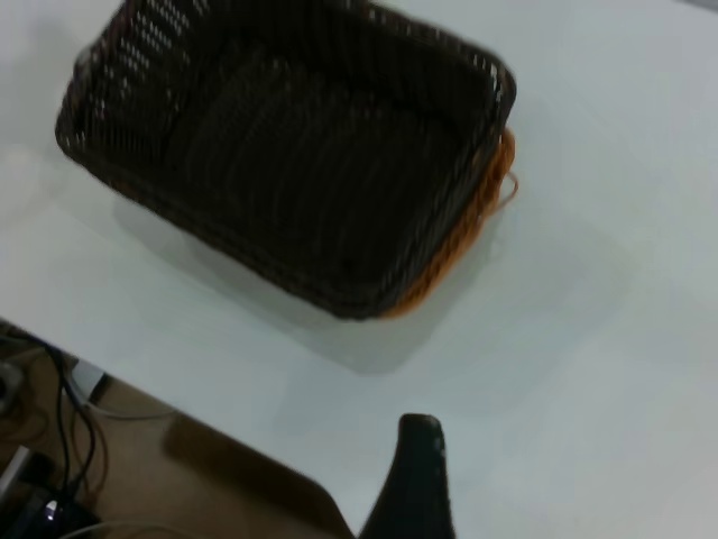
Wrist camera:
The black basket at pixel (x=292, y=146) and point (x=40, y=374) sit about 126 centimeters from each other.
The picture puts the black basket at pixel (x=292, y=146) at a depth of 56 centimeters.
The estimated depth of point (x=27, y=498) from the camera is 143 centimeters.
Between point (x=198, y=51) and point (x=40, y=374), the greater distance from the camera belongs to point (x=40, y=374).
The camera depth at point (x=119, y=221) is 62 centimeters.
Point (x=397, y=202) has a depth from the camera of 53 centimeters.
